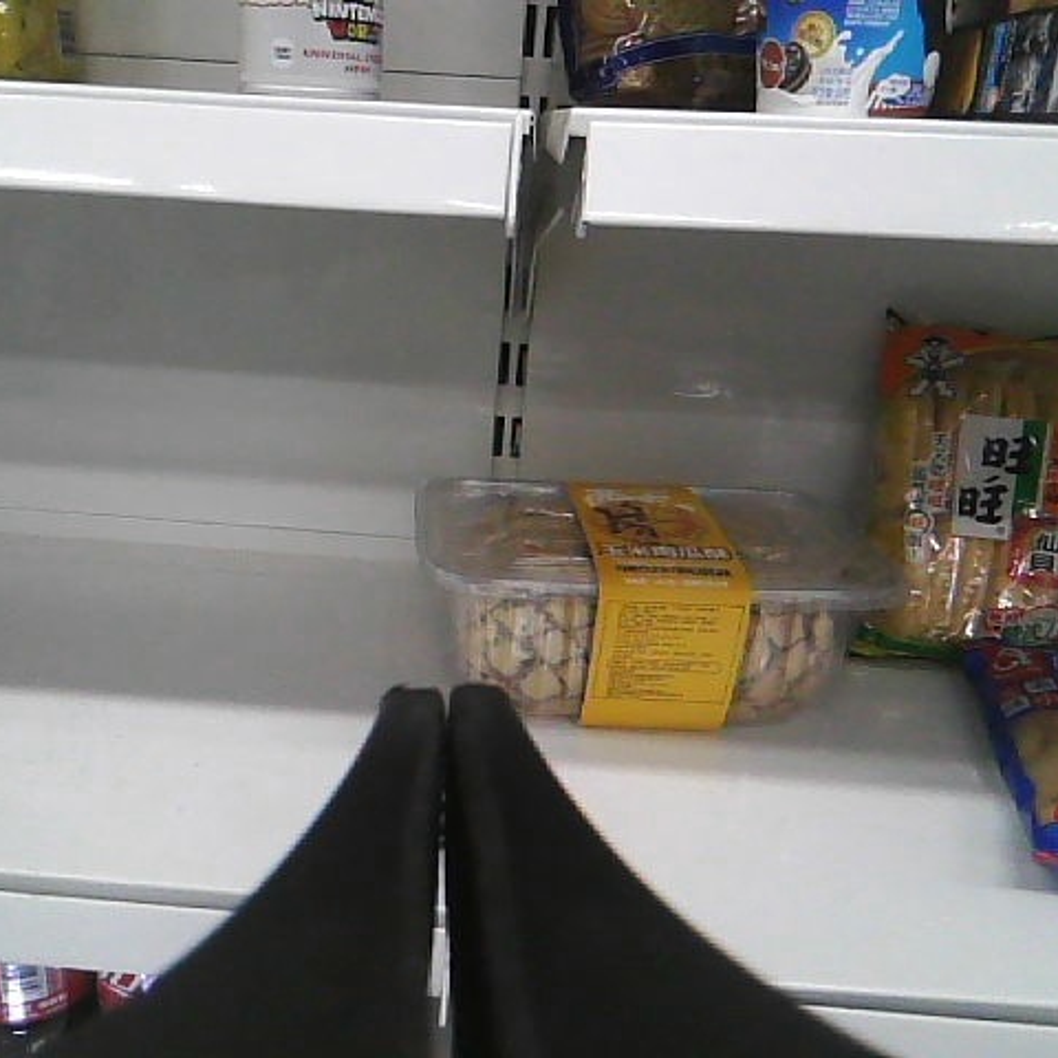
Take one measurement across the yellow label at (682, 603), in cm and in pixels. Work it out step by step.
True span: about 7.2 cm
Edge pixels: (597, 608), (751, 600)
Span in the image = sqrt((751 - 597)^2 + (608 - 600)^2) = 154 px
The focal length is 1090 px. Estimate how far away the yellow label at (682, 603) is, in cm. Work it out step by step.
Depth = focal length * true span / span in the image = 1090 * 7.2 / 154 = 51.0 cm
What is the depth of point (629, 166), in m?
0.298
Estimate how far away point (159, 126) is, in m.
0.326
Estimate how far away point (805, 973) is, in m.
0.403
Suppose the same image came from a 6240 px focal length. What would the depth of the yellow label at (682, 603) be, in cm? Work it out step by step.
Depth = focal length * true span / span in the image = 6240 * 7.2 / 154 = 291.7 cm
